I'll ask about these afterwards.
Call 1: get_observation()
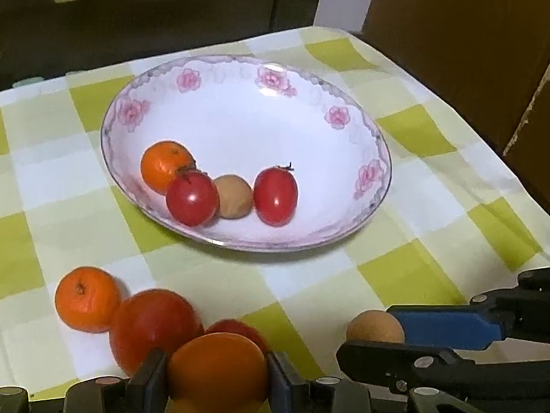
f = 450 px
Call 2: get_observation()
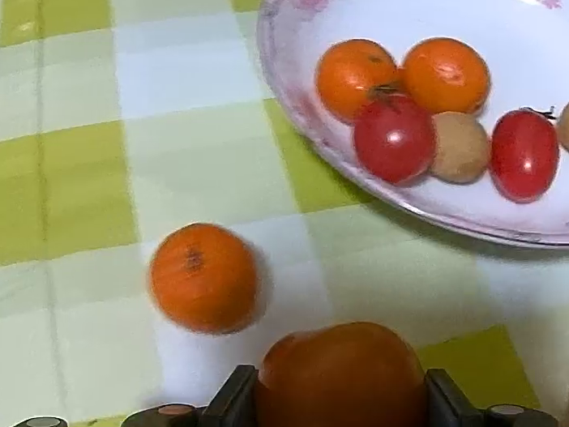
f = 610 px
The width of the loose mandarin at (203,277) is 3.2 centimeters.
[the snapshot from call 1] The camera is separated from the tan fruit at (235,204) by 24.8 centimeters.
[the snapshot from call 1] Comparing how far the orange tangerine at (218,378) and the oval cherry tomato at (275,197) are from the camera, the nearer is the orange tangerine.
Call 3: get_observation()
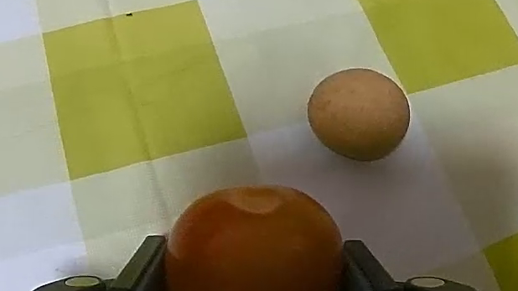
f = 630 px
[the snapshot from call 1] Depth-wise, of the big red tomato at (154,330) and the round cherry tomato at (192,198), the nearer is the big red tomato.
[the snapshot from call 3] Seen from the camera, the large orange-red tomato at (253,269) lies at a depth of 12.3 centimeters.
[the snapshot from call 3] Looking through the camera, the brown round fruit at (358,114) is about 17.6 centimeters away.
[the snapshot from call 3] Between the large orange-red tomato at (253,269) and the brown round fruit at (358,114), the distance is 6.8 centimeters.
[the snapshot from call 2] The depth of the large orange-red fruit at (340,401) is 12.3 centimeters.
